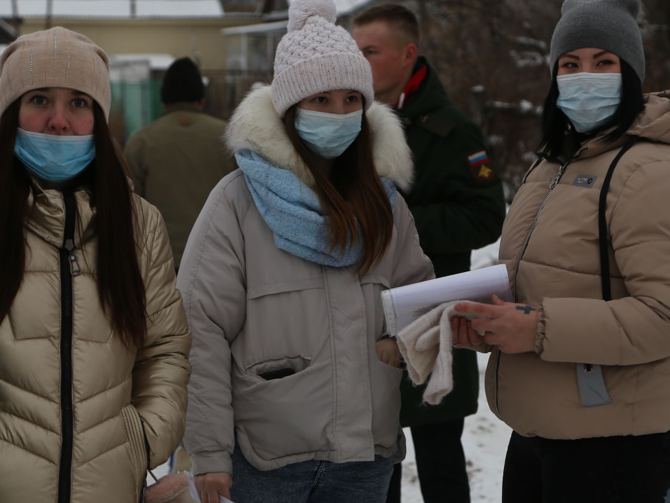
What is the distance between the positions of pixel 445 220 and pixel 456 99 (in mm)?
9814

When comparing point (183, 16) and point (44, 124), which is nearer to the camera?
point (44, 124)

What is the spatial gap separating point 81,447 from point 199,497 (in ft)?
1.47

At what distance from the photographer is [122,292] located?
239 cm

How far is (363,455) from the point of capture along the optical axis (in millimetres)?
2683

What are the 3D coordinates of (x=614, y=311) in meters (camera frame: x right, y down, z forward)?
(0.66, 0.14, 2.38)

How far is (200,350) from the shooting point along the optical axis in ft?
8.66

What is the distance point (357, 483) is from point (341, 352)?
37 centimetres

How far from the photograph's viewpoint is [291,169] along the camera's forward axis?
2718 mm

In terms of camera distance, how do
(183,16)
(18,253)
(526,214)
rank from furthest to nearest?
1. (183,16)
2. (526,214)
3. (18,253)

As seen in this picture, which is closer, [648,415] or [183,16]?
[648,415]

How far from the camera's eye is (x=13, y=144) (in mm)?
2381

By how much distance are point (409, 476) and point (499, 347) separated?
10.1 ft

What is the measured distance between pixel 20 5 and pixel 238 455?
52929mm

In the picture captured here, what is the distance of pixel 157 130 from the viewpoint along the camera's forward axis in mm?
5584

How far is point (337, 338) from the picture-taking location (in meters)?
2.68

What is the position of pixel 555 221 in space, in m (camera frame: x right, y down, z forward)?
(0.56, -0.08, 2.58)

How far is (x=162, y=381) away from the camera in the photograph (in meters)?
2.46

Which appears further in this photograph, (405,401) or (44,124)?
(405,401)

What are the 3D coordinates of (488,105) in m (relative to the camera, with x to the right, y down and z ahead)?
(1.64, -1.57, 10.89)

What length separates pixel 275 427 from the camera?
8.72 feet

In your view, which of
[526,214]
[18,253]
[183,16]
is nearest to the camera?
[18,253]

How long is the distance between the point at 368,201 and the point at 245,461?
2.48 feet
